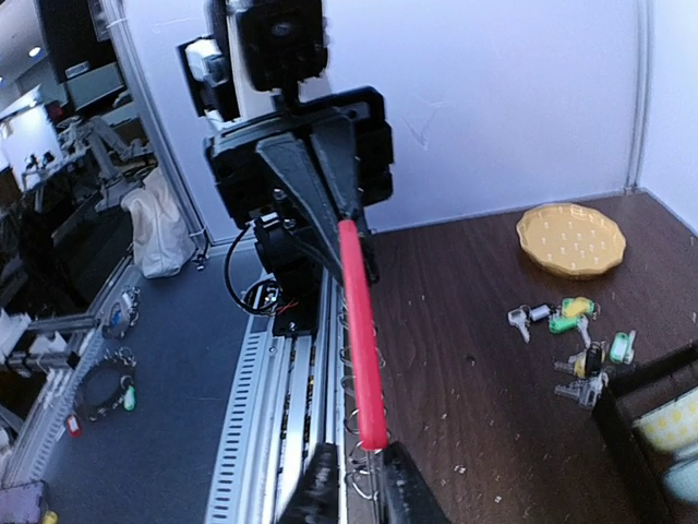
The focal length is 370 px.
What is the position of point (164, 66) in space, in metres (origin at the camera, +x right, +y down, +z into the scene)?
(-0.354, -0.360, 0.565)

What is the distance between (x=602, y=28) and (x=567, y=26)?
87 mm

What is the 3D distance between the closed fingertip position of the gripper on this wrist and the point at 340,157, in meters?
0.122

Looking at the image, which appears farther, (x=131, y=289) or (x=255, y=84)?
(x=131, y=289)

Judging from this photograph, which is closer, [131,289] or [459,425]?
[459,425]

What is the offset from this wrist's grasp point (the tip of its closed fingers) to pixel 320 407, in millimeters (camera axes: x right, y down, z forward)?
(-43, 128, 338)

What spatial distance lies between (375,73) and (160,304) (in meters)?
0.596

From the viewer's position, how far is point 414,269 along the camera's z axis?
1.980 feet

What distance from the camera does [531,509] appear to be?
0.276m

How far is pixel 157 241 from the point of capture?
0.679 meters

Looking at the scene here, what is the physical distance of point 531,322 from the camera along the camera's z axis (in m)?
0.461

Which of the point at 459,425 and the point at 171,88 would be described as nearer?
the point at 459,425

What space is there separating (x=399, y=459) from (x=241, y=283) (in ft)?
2.060

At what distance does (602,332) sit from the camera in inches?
16.37

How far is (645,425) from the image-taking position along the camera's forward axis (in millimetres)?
247

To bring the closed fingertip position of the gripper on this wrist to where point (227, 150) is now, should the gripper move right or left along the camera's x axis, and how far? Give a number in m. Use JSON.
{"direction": "left", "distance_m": 0.062}

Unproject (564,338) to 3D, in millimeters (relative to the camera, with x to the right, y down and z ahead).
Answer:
(277, 105, 427)

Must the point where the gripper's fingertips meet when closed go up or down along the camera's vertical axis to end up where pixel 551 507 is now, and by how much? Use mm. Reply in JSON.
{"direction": "down", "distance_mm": 189}

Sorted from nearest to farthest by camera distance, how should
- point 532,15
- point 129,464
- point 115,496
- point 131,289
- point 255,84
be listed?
1. point 255,84
2. point 115,496
3. point 129,464
4. point 532,15
5. point 131,289

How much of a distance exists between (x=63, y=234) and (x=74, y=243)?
17.2cm

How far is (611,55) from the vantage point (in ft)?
1.801

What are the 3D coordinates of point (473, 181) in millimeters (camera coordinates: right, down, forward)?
(249, -160, 733)

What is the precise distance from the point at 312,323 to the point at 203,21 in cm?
55.2

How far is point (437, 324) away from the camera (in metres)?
0.500

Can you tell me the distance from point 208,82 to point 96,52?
0.606 m

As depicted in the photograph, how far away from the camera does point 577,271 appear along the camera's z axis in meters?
0.485

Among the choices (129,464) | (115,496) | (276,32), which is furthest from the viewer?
(129,464)
